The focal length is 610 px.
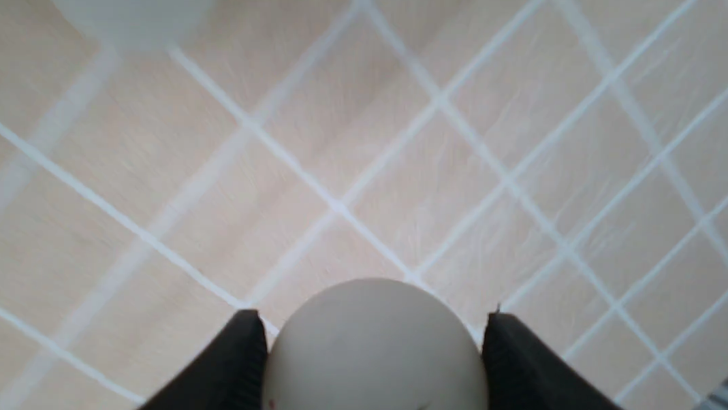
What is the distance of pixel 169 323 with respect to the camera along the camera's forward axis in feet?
0.650

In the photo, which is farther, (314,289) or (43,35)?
(314,289)

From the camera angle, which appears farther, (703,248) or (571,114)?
(703,248)

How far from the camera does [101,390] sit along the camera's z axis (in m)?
0.202

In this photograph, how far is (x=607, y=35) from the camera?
194 mm

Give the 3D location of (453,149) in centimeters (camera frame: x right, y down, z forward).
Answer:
(2.9, -1.8, 19.7)

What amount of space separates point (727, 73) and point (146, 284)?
0.670ft

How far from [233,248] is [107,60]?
0.066m

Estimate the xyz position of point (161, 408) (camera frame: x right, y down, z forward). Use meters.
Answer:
(-0.027, 0.027, 0.082)

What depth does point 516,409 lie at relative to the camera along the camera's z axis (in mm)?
95

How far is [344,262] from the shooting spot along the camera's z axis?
0.205 meters

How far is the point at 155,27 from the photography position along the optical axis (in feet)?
0.526

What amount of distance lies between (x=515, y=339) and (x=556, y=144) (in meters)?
0.118

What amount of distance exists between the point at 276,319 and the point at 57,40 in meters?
0.106

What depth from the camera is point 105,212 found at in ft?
0.585

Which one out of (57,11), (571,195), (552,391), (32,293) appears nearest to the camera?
(552,391)

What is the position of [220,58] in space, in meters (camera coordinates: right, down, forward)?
(-0.039, -0.040, 0.168)

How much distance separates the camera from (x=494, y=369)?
10.7cm

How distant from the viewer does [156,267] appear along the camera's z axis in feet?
0.621

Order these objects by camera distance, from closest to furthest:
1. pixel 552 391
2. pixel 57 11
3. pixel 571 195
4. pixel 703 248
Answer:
pixel 552 391 < pixel 57 11 < pixel 571 195 < pixel 703 248

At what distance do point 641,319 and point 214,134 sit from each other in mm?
181

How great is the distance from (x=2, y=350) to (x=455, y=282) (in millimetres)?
147

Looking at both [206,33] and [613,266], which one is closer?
[206,33]
